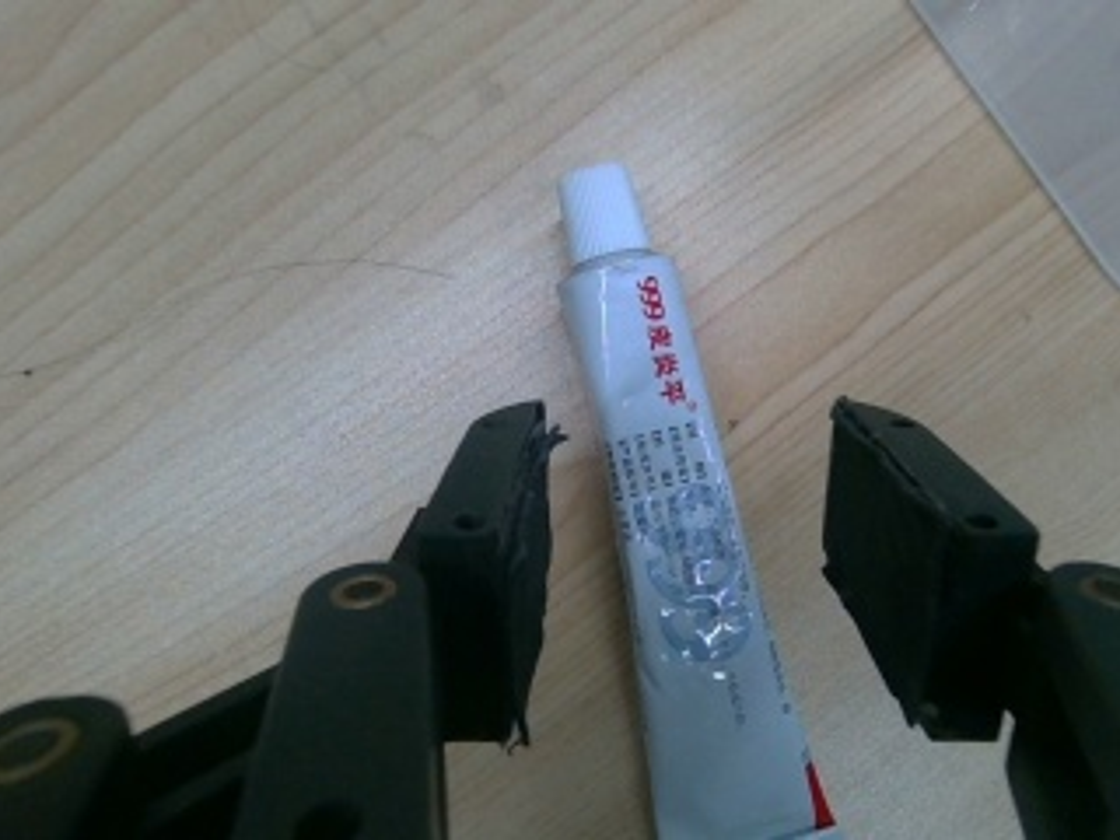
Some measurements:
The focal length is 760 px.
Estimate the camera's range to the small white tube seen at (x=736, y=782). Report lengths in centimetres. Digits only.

11.6

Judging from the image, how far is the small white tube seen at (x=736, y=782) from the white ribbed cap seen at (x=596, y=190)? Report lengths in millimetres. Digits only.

100

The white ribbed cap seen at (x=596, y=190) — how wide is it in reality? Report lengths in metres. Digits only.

0.013

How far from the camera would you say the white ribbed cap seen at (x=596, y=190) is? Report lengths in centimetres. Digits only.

13.2

